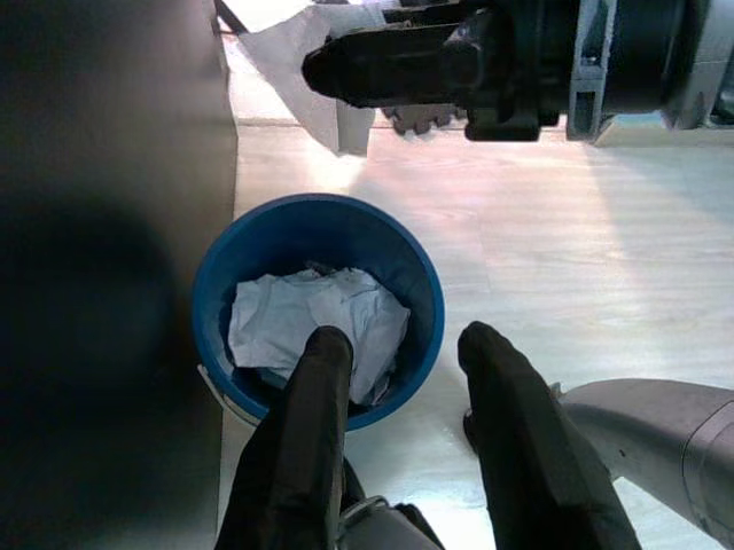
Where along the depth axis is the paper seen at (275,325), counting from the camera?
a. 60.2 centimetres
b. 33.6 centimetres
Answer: a
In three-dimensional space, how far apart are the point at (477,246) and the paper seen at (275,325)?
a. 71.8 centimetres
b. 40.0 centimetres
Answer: b
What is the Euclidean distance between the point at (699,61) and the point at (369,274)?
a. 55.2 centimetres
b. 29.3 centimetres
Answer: a
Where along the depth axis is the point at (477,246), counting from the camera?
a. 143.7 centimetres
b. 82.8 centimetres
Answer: b
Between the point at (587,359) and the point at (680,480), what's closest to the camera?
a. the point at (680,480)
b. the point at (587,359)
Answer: a
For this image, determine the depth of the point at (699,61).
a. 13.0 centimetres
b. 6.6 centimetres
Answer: a
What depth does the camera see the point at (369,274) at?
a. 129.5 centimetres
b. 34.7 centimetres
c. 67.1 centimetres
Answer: c
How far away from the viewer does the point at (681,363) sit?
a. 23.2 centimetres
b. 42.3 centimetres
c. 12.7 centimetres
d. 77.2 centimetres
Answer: d
